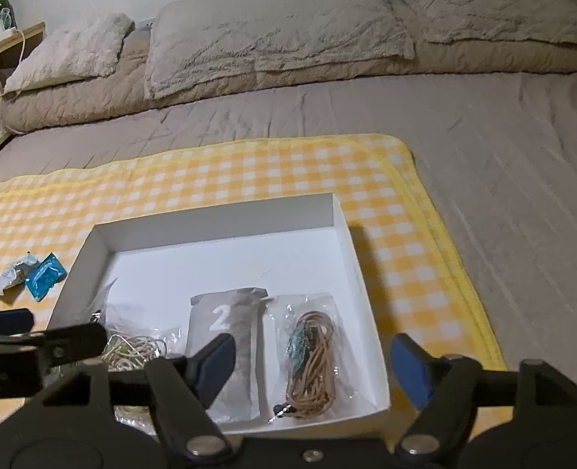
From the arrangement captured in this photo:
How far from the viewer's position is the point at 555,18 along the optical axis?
769mm

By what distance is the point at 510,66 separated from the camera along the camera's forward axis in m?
0.840

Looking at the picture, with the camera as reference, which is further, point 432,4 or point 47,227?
point 432,4

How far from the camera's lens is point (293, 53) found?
0.854 meters

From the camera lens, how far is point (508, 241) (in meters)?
0.403

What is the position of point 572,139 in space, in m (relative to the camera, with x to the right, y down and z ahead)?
(0.574, -0.203, 0.564)

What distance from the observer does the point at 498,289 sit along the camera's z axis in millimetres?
352

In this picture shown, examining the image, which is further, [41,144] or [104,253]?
[41,144]

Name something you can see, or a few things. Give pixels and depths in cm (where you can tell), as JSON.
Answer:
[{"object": "shallow white box", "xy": [220, 217], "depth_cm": 44.9}, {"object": "green bottle", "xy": [3, 8]}, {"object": "blue packet", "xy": [45, 276], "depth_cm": 44.0}, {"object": "yellow checked cloth", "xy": [258, 168], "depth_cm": 58.2}, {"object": "white packet", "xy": [15, 274], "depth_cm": 43.5}]

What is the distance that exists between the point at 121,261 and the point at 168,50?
67.1 centimetres

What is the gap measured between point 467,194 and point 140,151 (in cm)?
61.7

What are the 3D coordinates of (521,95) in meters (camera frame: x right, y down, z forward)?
(0.572, -0.357, 0.734)

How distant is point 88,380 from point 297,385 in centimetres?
23.7

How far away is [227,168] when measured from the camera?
23.35 inches

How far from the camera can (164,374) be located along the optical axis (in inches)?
3.32

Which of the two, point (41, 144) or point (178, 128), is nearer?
point (178, 128)

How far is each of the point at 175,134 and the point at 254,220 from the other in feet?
1.318

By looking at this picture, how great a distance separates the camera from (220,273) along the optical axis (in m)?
0.420
